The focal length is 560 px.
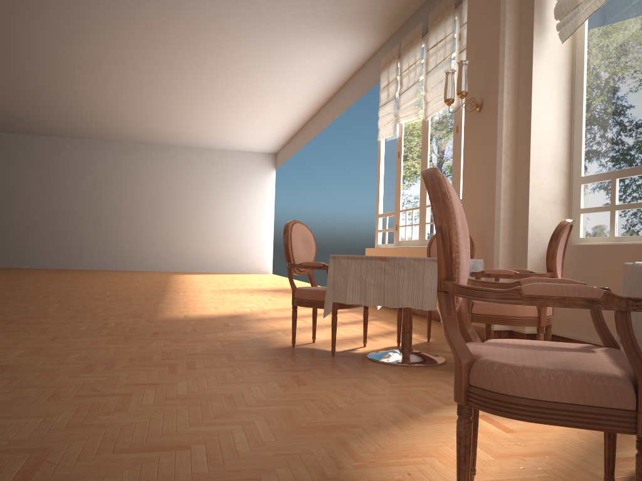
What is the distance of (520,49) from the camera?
433 cm

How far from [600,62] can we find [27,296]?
278 inches

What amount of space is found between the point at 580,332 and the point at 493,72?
2.10 metres

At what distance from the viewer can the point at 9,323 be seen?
188 inches

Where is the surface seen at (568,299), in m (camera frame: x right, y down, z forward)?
(0.55, 0.11, 1.23)

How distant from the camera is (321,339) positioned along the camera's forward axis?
445 centimetres

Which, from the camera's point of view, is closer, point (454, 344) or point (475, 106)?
point (454, 344)

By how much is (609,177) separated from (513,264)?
3.02ft

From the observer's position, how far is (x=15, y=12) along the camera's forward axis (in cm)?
793

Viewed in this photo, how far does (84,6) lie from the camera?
7.67 m

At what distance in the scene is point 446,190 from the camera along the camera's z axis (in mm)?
1437

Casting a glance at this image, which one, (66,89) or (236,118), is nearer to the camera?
(66,89)

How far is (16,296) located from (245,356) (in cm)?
512

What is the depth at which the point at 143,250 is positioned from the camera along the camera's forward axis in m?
17.4

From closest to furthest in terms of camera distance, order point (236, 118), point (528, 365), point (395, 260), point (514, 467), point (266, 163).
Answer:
point (528, 365) < point (514, 467) < point (395, 260) < point (236, 118) < point (266, 163)

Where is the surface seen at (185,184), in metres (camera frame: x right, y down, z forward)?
(-4.33, -2.01, 17.73)

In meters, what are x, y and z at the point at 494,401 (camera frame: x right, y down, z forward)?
(0.41, 0.36, 1.30)

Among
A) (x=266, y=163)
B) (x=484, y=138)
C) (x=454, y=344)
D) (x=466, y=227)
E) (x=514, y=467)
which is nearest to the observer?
(x=454, y=344)

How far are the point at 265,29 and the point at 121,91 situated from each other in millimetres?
4897

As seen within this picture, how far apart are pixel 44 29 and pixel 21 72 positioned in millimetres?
2604

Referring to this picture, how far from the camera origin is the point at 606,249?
3645 mm

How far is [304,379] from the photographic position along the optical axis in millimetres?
2979
